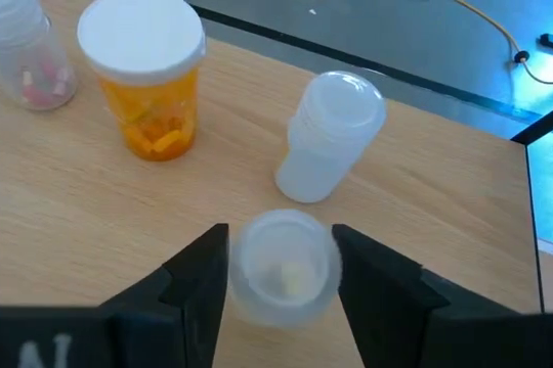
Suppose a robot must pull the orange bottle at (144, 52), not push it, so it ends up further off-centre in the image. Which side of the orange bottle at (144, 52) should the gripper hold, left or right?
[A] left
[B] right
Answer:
[A] left
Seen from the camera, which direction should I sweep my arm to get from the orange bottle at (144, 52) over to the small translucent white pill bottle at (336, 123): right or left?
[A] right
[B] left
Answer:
[A] right
